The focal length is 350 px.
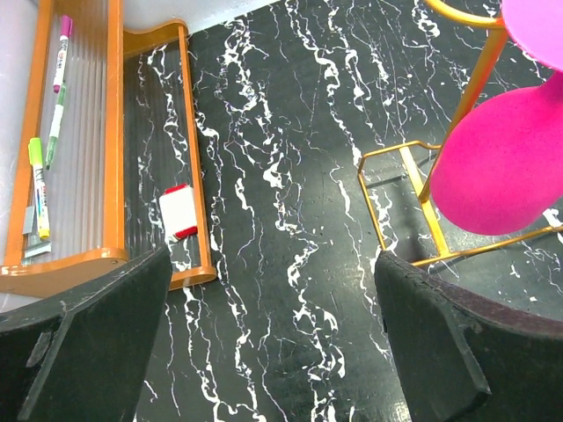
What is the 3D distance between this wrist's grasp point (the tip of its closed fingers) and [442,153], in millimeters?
163

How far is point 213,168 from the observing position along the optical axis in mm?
541

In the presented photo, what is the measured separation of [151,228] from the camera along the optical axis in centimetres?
52.8

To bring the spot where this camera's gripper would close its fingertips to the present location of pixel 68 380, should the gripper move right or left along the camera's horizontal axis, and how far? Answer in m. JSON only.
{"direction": "left", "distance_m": 0.045}

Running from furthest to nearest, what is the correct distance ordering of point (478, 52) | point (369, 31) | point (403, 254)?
point (369, 31) → point (478, 52) → point (403, 254)

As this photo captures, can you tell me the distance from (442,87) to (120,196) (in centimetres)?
46.5

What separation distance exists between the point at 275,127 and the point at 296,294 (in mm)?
257

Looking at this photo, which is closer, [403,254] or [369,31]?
[403,254]

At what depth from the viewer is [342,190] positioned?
1.587 ft

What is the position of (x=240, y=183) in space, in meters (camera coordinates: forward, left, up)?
(0.522, 0.052, 0.045)

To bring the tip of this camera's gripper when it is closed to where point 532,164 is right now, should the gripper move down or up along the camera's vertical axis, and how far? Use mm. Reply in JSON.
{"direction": "up", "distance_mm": 46}

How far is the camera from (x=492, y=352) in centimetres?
6.8

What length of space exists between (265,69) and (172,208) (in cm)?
28.3

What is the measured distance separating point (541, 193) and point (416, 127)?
0.312m

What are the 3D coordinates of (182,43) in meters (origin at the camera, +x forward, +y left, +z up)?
(0.621, 0.168, 0.308)

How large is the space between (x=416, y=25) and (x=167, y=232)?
0.507 meters

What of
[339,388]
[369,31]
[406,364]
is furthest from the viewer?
[369,31]

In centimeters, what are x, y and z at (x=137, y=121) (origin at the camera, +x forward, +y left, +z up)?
(60.5, 24.2, 16.2)

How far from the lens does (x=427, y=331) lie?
0.097 meters

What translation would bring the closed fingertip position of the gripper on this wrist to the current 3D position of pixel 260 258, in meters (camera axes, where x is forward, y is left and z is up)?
(0.327, 0.018, -0.044)

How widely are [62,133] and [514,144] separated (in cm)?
47.4

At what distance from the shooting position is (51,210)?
0.388m

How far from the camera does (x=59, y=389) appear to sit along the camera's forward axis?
0.074 meters

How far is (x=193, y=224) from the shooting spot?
0.491 m

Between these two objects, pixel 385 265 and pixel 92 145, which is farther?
pixel 92 145

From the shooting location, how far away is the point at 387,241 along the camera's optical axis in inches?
17.62

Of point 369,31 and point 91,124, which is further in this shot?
point 369,31
